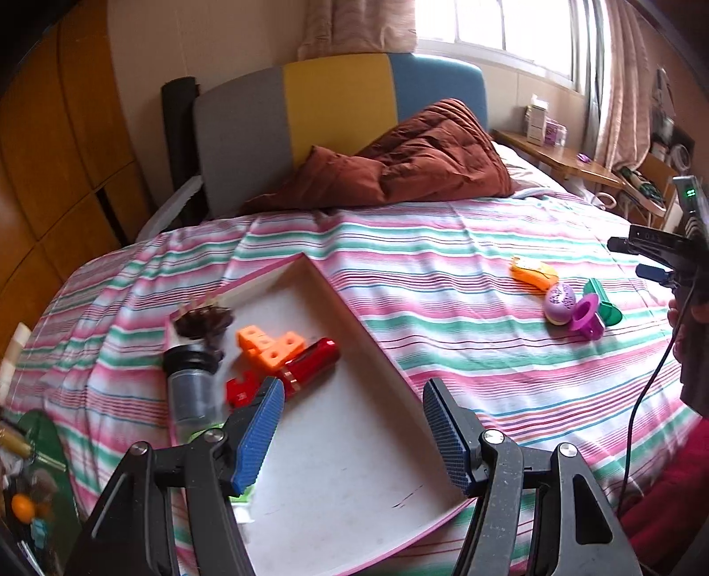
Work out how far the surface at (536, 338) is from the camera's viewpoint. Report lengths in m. 0.245 m
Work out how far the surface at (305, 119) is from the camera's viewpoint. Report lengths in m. 0.813 m
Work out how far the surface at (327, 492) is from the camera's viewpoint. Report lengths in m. 0.155 m
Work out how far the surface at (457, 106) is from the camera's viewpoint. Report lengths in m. 0.568 m
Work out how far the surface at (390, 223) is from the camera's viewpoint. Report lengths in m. 0.417 m
